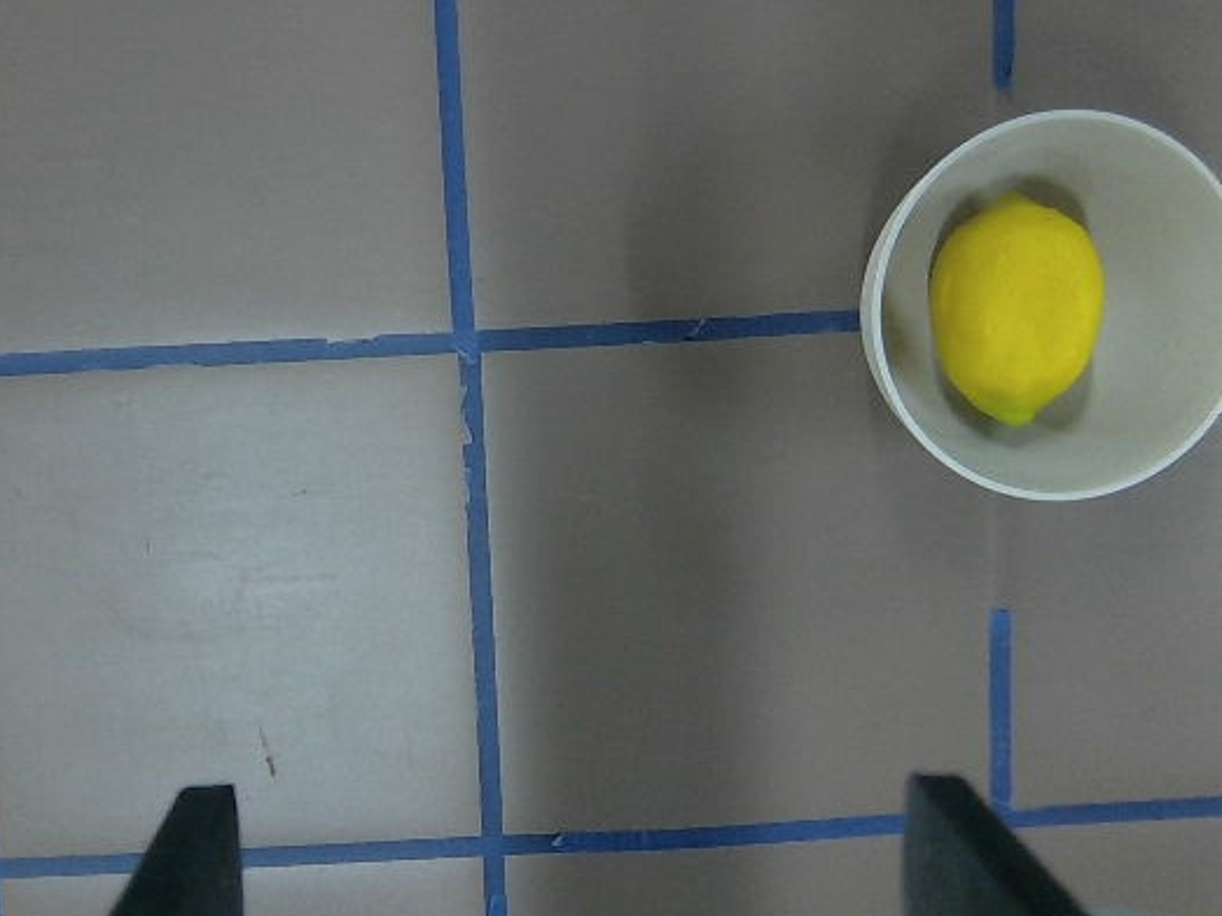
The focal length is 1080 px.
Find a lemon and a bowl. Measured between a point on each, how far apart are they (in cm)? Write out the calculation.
Lemon: pixel (1017, 274), depth ≈ 42.8 cm
Bowl: pixel (1146, 199), depth ≈ 43.8 cm
Gap across the image ≈ 6.6 cm
Depth gap = 43.8 − 42.8 = 1.0 cm
Distance = √(gap across the image² + depth gap²) = √(6.6² + 1.0²) = 6.7 cm
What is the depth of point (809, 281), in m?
0.485
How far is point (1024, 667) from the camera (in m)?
0.504
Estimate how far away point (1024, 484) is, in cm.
42.9
